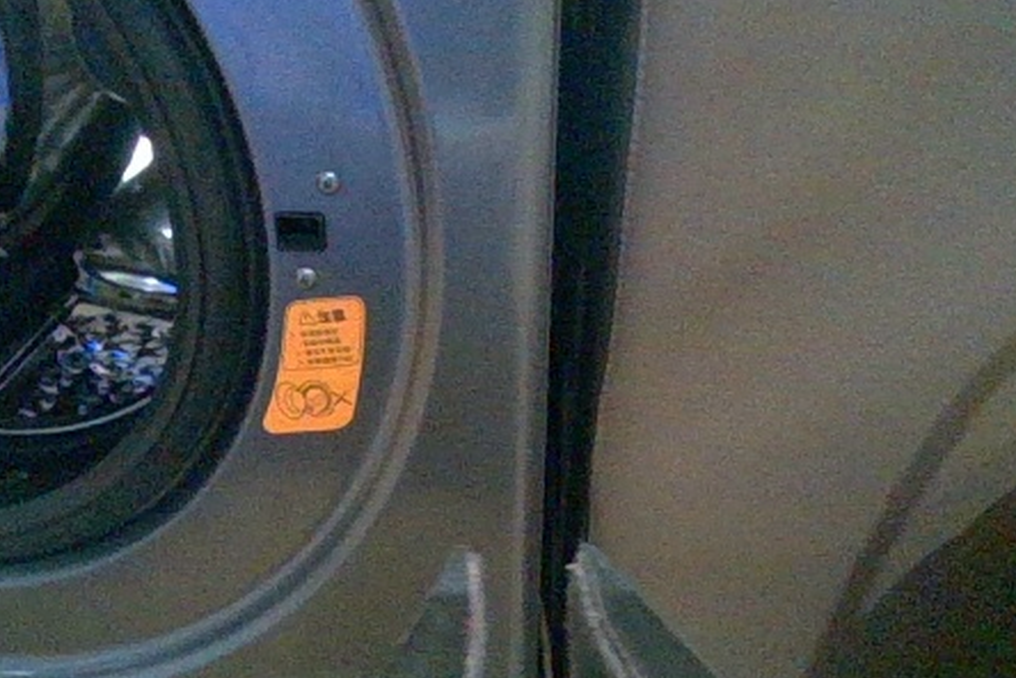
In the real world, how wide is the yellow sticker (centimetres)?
It's about 3.3 cm across.

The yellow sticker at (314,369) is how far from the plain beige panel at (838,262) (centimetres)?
Looks like 19.8 cm.

